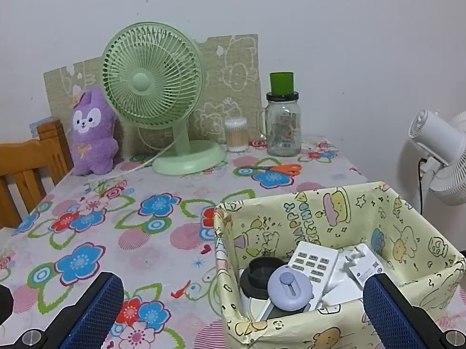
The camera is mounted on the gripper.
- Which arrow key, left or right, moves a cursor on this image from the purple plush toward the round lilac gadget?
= right
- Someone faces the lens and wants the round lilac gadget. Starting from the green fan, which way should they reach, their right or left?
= left
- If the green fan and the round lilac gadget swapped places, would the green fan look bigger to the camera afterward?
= yes
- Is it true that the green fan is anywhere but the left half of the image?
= no
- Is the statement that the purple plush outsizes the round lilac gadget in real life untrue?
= no
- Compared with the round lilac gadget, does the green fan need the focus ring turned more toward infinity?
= yes
